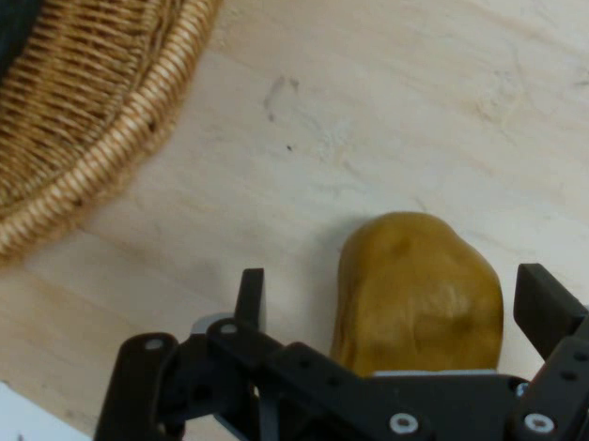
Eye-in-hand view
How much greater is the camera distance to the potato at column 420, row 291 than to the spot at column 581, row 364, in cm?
7.0 centimeters
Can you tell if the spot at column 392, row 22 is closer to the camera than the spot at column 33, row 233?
no
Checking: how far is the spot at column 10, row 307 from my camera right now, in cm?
24.9 centimeters
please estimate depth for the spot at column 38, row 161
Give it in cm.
25.0 centimeters
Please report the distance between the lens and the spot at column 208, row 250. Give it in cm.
25.2 centimeters
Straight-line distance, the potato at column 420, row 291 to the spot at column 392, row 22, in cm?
14.7 centimeters
